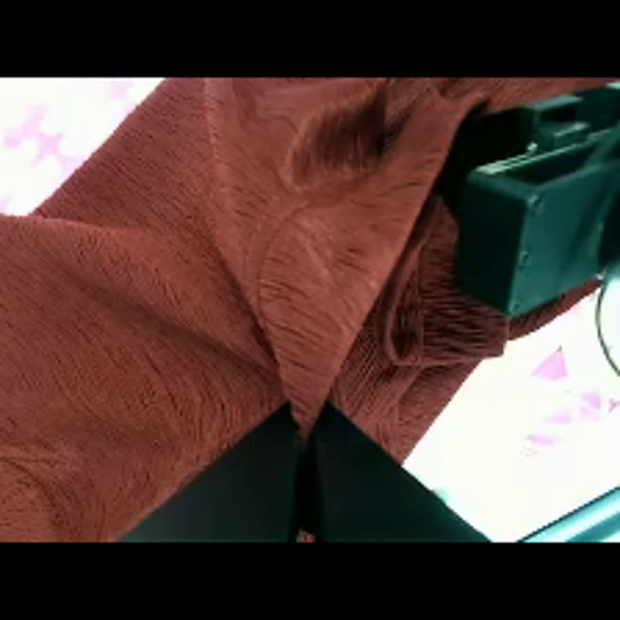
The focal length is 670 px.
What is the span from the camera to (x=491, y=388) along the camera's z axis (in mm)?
362

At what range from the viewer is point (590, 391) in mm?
366

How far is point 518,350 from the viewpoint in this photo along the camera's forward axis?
35.9 centimetres

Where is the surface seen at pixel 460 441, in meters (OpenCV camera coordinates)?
(0.095, 0.067, 0.366)

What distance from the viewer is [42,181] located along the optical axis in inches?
12.53

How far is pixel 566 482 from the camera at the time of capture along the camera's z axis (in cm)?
37.5

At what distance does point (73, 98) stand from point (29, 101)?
0.068 ft

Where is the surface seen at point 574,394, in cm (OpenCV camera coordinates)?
(15.7, 4.1, 36.6)

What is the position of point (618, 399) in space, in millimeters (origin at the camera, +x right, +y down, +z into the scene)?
(183, 44, 368)

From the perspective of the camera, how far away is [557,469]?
373 mm

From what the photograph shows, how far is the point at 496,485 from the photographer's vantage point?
37.3 centimetres

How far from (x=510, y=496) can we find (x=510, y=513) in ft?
0.03

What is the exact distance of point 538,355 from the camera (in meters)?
0.36

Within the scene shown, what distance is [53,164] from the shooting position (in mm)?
317

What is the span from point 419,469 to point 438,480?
13 millimetres
